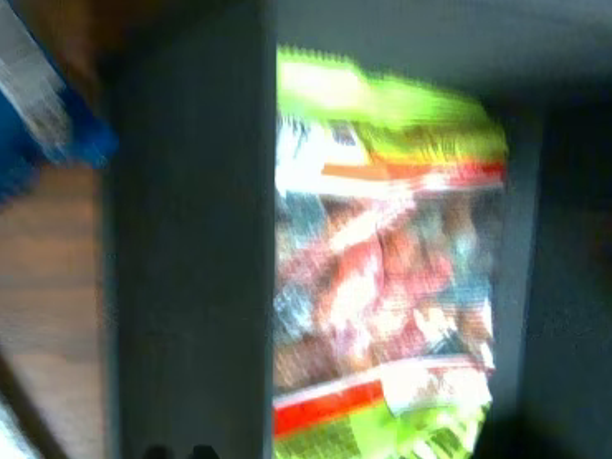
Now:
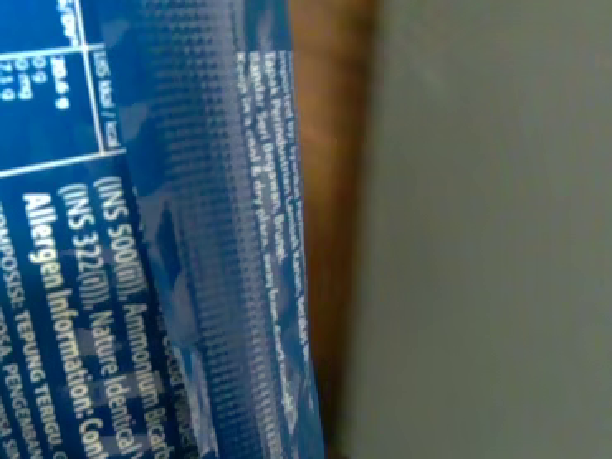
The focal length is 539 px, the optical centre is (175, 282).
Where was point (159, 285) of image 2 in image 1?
moved
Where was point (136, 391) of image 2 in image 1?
moved
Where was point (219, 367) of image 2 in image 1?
moved
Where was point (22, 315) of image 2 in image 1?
moved
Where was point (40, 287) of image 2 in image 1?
moved
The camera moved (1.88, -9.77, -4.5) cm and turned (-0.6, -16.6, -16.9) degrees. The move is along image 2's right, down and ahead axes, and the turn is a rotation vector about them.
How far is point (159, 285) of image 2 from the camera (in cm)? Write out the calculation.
Same point in image 1: it moved, so can't triangulate
Depth ≈ 5.8 cm
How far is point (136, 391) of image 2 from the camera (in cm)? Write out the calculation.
Same point in image 1: it moved, so can't triangulate
Depth ≈ 6.0 cm
